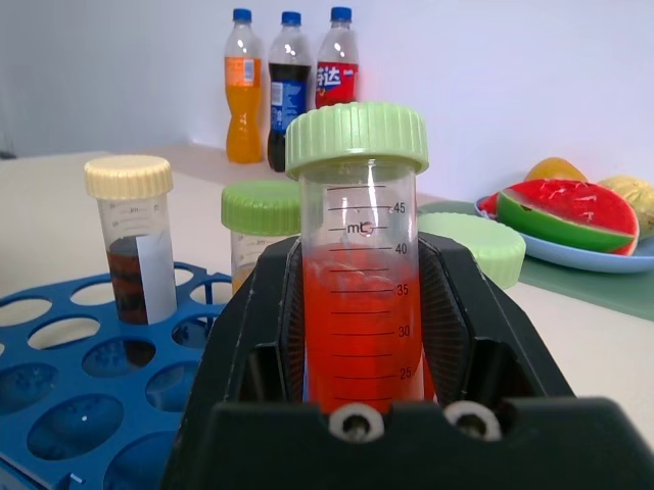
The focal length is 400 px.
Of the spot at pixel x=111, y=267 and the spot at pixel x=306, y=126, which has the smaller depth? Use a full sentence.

For the spot at pixel x=111, y=267 versus the spot at pixel x=306, y=126, closer to the camera is the spot at pixel x=306, y=126.

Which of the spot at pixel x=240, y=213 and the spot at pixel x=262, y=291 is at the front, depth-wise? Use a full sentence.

For the spot at pixel x=240, y=213 versus the spot at pixel x=262, y=291, closer to the camera is the spot at pixel x=262, y=291.

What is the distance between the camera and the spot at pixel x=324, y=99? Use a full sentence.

The camera is separated from the spot at pixel x=324, y=99 by 62.0 cm.

